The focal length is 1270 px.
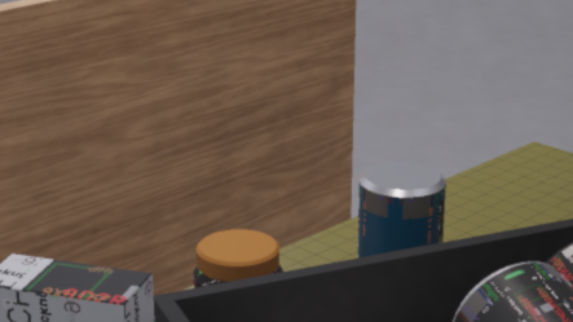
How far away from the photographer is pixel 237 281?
804 millimetres

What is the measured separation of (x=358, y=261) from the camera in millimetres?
831

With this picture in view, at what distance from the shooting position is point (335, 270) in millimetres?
819

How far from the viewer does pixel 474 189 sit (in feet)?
4.134

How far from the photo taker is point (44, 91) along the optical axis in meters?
1.247

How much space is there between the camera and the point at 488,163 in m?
1.326

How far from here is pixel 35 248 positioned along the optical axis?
1.290 meters
